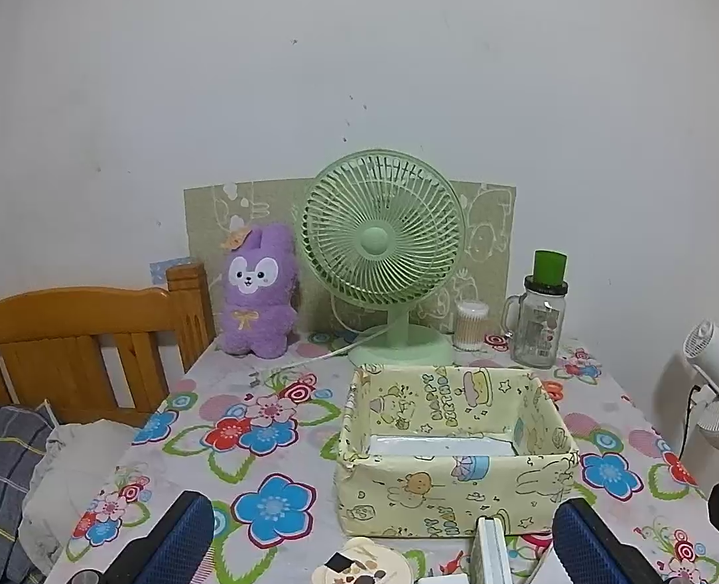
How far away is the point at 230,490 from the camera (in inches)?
14.57

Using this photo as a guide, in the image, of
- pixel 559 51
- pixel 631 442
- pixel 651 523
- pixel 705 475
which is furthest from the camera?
pixel 705 475

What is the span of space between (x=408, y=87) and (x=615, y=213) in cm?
44.7

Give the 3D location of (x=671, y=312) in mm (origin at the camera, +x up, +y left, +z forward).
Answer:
(-7, -691, 719)

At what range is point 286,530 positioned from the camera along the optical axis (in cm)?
32.1

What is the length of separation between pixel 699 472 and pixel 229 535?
1.357 metres

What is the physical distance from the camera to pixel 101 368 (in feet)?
2.594

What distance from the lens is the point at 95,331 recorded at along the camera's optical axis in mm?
747

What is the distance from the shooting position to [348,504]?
29.5cm

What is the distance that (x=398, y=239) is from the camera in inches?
19.39

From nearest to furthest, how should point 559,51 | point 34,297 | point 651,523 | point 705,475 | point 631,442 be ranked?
point 651,523, point 631,442, point 559,51, point 34,297, point 705,475

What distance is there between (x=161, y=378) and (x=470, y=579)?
744 mm

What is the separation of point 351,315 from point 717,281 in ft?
2.796

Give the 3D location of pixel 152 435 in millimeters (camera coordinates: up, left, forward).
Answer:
(-173, 274, 458)

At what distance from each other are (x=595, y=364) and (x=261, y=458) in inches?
22.42

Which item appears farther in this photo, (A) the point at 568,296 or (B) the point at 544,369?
(A) the point at 568,296

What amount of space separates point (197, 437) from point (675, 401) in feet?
3.465

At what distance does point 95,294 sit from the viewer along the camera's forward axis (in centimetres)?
72.2

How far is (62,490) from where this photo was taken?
1.373 ft

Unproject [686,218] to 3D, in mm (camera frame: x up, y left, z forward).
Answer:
(202, -680, 657)

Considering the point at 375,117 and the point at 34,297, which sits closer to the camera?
the point at 375,117

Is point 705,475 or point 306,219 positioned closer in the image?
point 306,219

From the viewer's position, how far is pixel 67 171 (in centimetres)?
68.3
